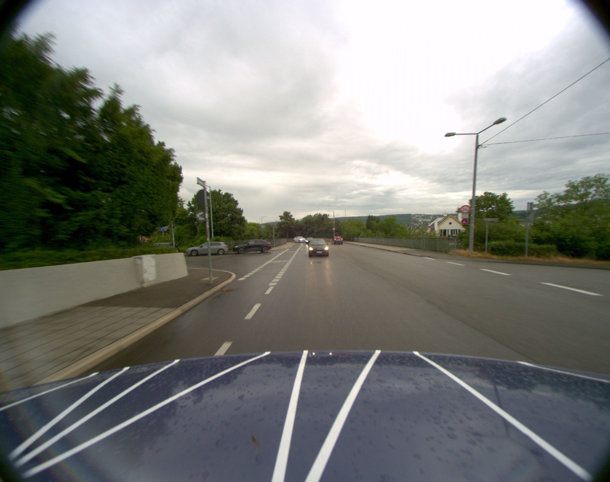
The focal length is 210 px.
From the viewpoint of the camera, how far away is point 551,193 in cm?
3054

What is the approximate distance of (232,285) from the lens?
850 centimetres

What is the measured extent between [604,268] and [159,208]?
22686 millimetres

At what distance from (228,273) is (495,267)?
1427 cm

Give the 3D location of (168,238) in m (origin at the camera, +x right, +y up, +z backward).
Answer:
(-16.66, 0.52, -25.82)

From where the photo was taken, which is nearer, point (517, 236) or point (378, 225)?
point (517, 236)

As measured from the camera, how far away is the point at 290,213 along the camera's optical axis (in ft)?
251

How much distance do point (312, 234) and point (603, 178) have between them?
5912 centimetres

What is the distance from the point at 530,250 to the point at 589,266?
249 centimetres

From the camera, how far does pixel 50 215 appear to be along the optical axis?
6.40 metres

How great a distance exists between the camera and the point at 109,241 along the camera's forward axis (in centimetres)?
676

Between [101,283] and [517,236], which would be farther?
[517,236]

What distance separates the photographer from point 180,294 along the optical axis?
654cm

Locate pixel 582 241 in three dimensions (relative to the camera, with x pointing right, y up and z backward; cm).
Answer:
(1798, 11, -1396)

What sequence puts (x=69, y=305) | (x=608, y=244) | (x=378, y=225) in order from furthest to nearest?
(x=378, y=225), (x=608, y=244), (x=69, y=305)

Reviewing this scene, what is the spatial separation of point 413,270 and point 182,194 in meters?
11.2

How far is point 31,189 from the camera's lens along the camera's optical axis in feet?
14.2

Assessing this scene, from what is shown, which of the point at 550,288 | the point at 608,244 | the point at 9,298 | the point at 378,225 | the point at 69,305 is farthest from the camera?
the point at 378,225

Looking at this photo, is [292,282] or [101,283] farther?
[292,282]

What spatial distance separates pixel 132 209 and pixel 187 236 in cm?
2283

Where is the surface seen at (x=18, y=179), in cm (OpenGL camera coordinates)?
(-637, 142, -474)

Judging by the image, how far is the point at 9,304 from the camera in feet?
12.6

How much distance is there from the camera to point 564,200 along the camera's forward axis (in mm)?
30309
